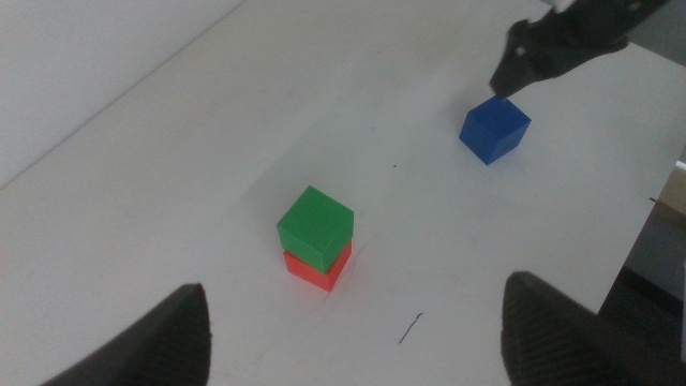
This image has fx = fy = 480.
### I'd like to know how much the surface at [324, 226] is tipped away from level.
~8°

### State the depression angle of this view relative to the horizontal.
~59°

